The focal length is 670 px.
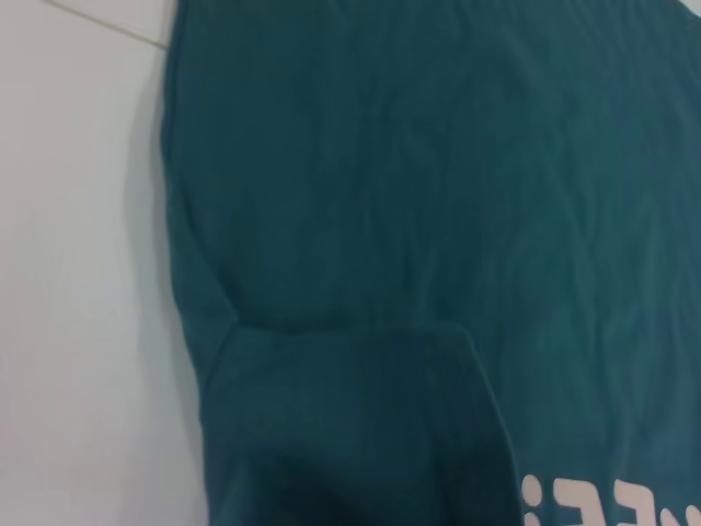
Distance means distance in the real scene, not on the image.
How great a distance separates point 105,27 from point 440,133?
0.581 feet

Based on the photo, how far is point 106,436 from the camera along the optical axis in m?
0.22

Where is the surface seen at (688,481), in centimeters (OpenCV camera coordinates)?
(18.3, 11.4, 35.8)

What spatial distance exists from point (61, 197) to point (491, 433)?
0.20 metres

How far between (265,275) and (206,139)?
0.06 m

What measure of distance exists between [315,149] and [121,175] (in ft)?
0.31

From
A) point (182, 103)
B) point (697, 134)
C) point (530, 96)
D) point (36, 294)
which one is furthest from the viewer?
point (697, 134)

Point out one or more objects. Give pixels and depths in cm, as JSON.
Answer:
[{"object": "creased pocket", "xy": [362, 362], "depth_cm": 27.4}]

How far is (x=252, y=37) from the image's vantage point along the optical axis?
320 mm

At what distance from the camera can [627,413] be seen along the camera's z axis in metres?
0.35

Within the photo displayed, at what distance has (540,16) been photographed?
18.58 inches

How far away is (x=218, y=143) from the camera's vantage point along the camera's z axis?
0.933 feet

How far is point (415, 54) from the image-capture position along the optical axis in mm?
383

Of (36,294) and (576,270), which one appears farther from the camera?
(576,270)

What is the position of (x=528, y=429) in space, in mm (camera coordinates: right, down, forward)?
(86, 75, 313)

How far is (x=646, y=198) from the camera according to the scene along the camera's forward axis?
17.82 inches

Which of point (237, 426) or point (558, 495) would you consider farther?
point (558, 495)

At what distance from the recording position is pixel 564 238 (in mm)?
388
